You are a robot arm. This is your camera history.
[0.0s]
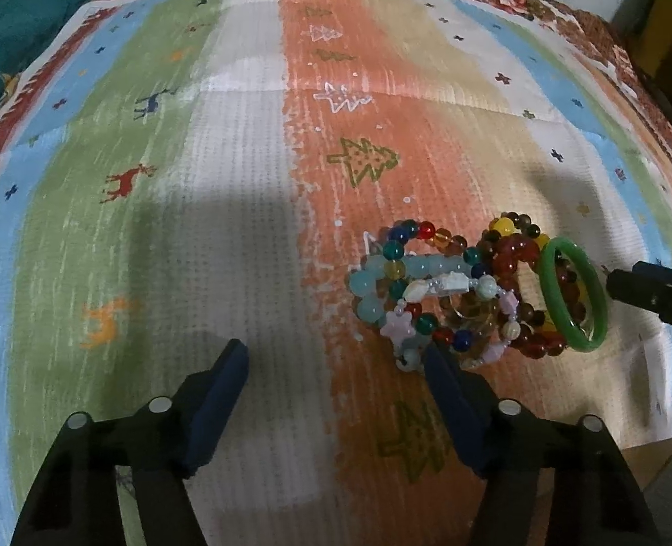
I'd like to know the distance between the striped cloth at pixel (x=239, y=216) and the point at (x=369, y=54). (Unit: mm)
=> 210 mm
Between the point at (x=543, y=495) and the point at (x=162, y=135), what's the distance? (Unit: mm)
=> 310 mm
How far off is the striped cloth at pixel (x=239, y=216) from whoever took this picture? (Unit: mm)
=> 148 mm
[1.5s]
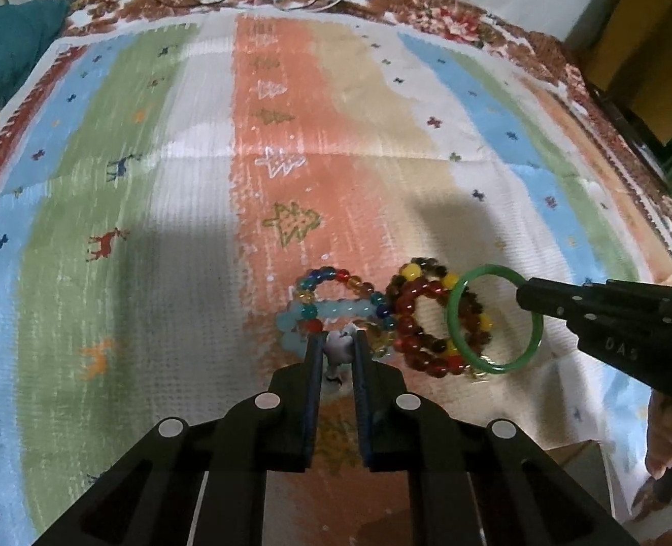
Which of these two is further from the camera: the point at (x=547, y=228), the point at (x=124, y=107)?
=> the point at (x=547, y=228)
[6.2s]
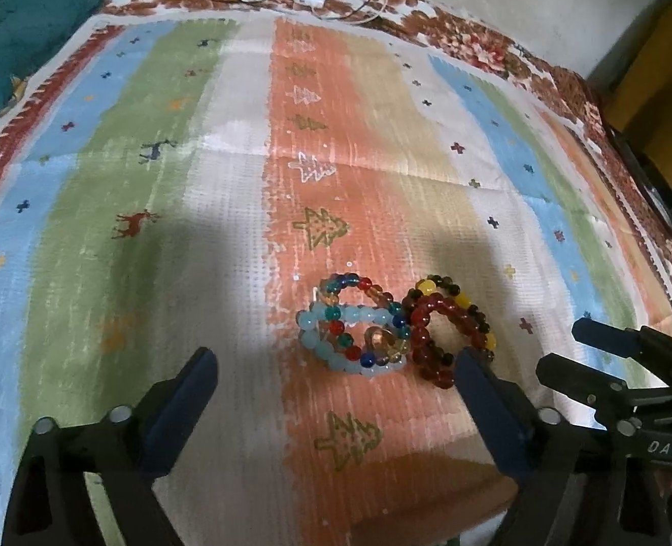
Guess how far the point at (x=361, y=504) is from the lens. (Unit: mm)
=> 149 mm
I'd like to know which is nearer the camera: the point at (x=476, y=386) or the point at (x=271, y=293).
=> the point at (x=476, y=386)
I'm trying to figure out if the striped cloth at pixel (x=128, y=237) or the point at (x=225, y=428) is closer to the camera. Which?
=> the point at (x=225, y=428)
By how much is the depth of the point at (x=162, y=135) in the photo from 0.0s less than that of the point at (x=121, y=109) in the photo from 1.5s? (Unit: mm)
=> 81 mm
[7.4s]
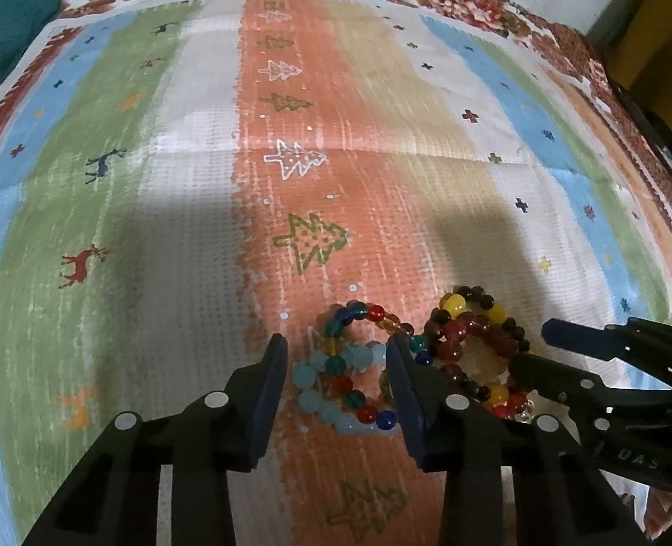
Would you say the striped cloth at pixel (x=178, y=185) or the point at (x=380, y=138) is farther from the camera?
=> the point at (x=380, y=138)
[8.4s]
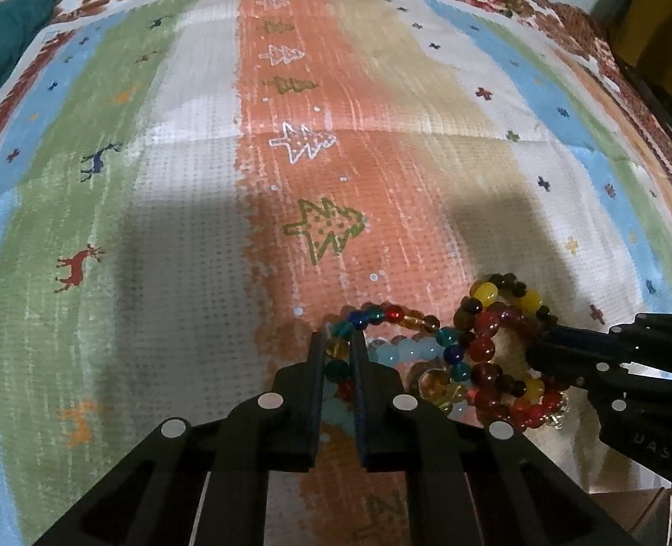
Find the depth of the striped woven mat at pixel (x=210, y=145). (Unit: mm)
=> 173 mm
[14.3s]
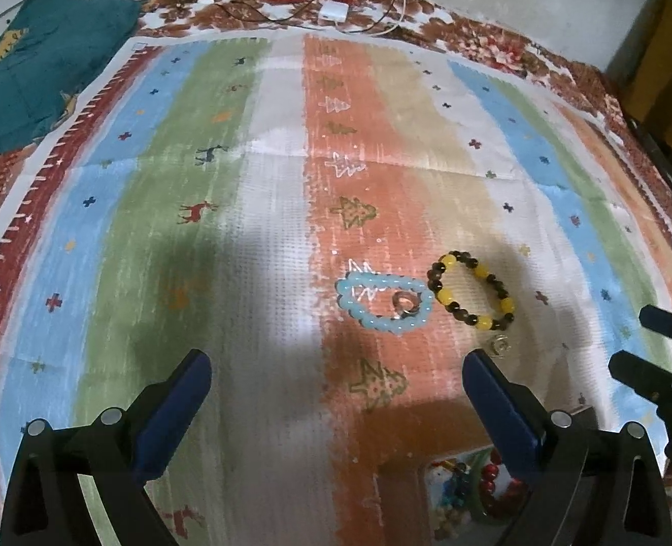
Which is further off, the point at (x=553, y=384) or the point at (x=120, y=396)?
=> the point at (x=553, y=384)
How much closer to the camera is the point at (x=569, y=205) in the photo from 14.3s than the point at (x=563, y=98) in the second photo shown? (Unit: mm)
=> 301 mm
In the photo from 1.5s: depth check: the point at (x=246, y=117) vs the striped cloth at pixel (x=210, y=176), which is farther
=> the point at (x=246, y=117)
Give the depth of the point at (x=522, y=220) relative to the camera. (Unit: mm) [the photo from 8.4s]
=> 189 mm
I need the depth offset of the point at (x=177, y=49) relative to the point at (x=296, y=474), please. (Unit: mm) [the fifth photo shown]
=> 111 mm
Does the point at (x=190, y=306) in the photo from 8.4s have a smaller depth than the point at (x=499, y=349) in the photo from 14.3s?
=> yep
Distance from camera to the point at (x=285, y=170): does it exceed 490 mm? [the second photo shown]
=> nope
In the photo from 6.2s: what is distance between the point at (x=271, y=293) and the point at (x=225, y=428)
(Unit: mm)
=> 90 mm
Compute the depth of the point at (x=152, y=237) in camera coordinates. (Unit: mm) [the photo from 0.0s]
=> 137 mm
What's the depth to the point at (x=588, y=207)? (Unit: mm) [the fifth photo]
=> 212 mm
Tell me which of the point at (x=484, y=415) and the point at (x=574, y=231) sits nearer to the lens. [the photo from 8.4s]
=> the point at (x=484, y=415)
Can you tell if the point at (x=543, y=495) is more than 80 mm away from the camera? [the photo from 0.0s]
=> yep
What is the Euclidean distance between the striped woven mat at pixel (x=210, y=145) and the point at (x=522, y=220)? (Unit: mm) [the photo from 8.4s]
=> 215 mm
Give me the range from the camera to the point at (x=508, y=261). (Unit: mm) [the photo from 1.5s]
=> 257 mm
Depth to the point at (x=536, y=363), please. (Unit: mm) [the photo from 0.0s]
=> 138 mm
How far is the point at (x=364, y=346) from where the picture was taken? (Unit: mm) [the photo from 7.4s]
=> 159 mm
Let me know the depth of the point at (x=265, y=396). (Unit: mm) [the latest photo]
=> 187 mm
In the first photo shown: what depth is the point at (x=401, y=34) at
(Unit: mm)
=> 271 mm
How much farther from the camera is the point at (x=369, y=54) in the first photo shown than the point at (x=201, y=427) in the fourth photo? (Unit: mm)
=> 171 mm
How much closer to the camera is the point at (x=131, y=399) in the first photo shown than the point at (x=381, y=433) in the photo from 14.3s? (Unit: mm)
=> 84 mm
